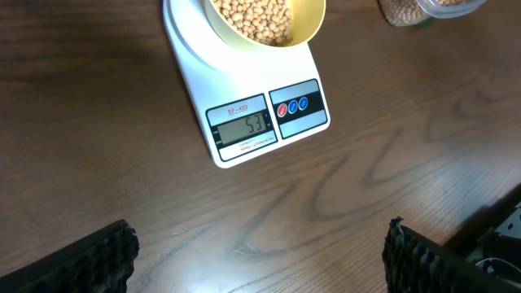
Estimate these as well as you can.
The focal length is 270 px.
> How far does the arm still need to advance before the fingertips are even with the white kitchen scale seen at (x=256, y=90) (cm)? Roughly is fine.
21 centimetres
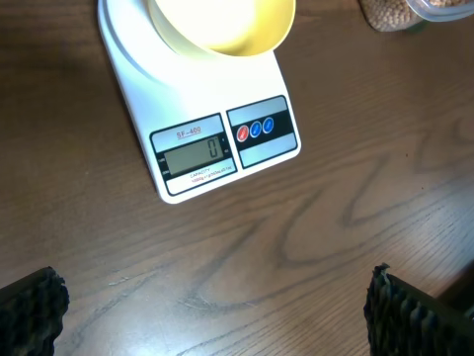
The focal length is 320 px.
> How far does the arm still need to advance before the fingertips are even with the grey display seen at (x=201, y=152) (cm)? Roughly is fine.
19 centimetres
